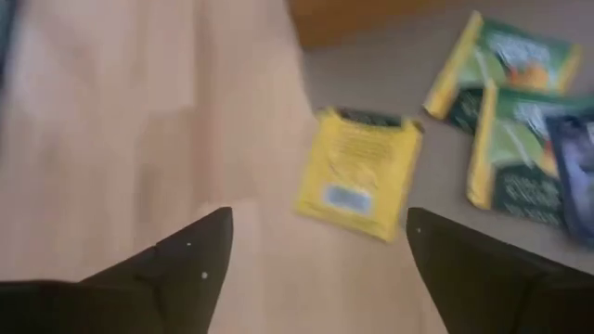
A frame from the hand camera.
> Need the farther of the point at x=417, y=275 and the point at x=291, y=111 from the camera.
point at x=291, y=111
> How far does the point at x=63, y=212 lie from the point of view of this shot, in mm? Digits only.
232
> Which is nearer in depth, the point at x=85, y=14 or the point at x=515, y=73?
point at x=515, y=73
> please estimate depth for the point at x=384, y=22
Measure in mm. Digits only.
219
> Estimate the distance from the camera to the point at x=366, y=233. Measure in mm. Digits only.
183
